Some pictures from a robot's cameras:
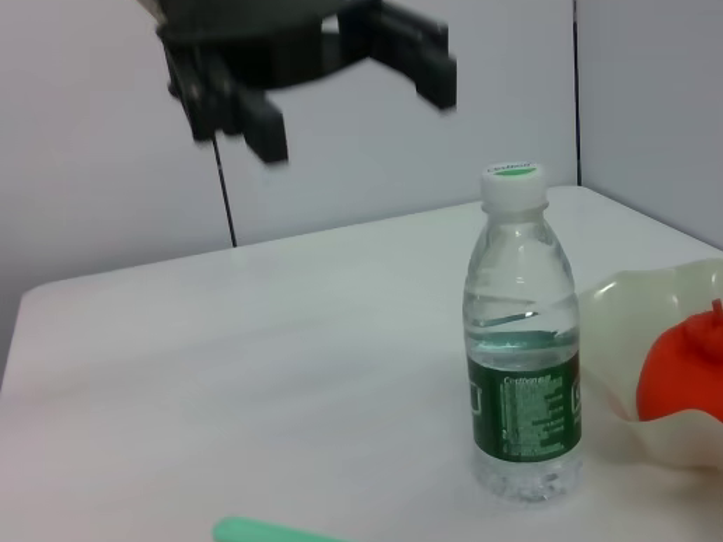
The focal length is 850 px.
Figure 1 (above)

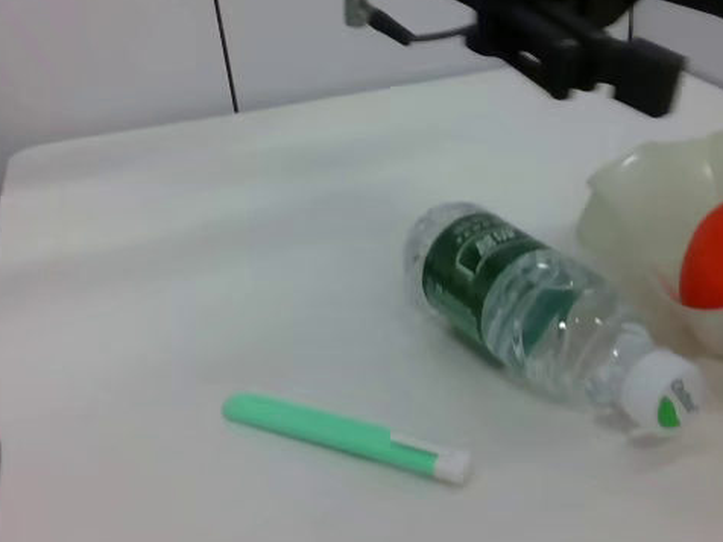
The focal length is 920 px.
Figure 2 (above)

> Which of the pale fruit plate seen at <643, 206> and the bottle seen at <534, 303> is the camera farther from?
Out of the pale fruit plate seen at <643, 206> and the bottle seen at <534, 303>, the one further from the camera is the pale fruit plate.
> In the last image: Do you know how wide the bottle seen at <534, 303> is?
To grasp the bottle seen at <534, 303>, the gripper must open about 6.1 centimeters.
